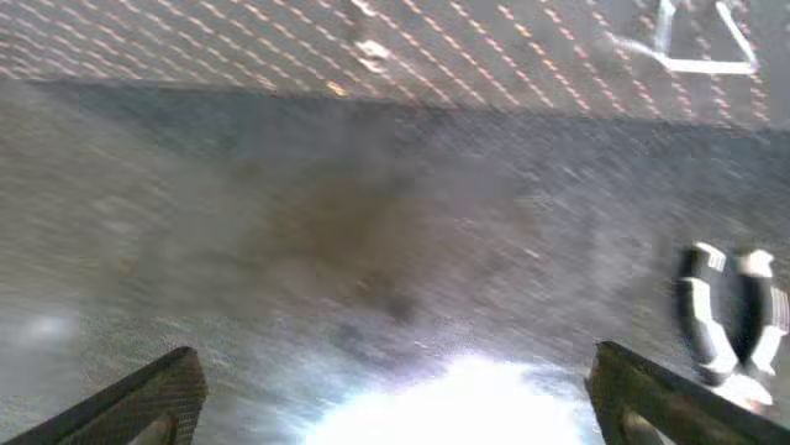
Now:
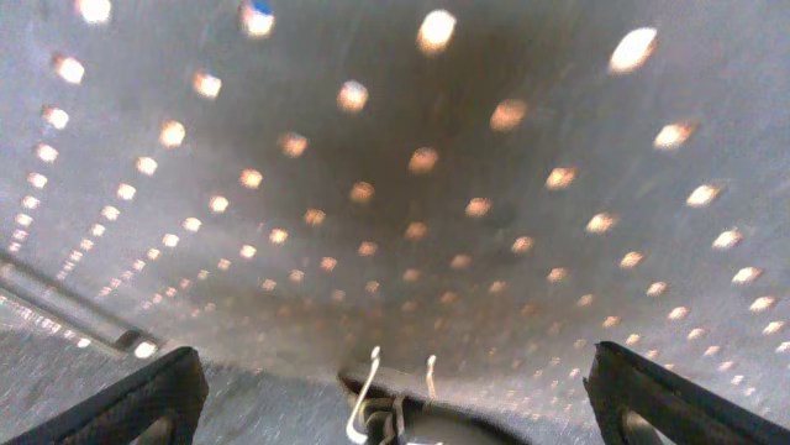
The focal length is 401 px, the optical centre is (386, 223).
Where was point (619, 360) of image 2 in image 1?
on the gripper
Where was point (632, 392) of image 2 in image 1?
on the gripper
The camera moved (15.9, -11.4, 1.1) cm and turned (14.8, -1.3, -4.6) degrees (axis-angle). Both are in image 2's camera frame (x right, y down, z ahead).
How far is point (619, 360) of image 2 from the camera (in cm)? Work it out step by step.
In image 1: it moves with the camera, so can't triangulate
Estimated depth ≈ 8.3 cm
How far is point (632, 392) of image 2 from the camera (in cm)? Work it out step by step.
In image 1: it moves with the camera, so can't triangulate
Estimated depth ≈ 7.6 cm
